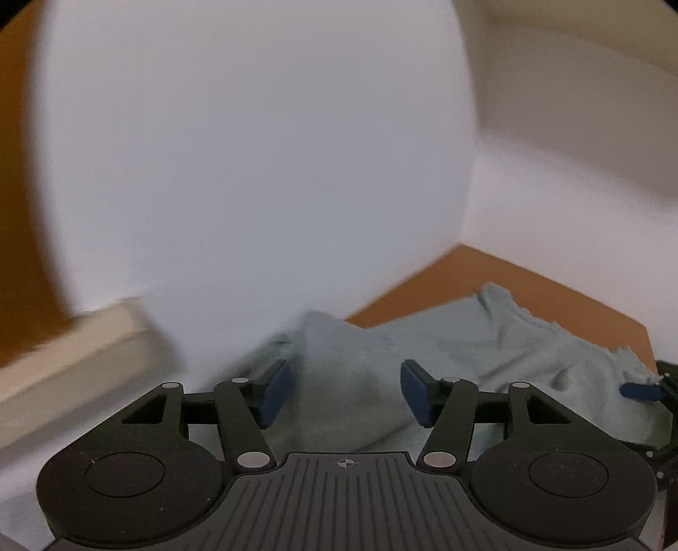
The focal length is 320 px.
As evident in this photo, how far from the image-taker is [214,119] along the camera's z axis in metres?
0.163

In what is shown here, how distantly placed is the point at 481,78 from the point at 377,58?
0.278 meters

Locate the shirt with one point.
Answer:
(466, 352)

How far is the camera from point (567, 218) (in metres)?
0.410

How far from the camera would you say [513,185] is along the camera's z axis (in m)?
0.448

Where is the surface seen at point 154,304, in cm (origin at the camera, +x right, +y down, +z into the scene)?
(-12.1, 1.3, 17.4)

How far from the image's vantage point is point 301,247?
262 mm

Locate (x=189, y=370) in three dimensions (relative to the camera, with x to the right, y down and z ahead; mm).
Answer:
(-117, 65, 210)

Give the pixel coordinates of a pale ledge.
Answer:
(72,352)

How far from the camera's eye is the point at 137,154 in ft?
0.443

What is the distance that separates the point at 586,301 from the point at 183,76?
58.4 centimetres

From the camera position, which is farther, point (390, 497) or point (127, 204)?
point (127, 204)

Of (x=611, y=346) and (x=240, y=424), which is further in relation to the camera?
(x=611, y=346)

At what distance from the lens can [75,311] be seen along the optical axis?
0.432 feet

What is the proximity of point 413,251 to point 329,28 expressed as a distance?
299 millimetres

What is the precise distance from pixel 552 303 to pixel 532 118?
0.292 meters

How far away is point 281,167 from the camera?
21.7 centimetres

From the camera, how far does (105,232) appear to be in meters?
0.136

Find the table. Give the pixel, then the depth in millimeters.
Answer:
[487, 271], 460 millimeters

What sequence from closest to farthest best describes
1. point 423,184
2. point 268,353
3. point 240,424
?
point 240,424
point 268,353
point 423,184
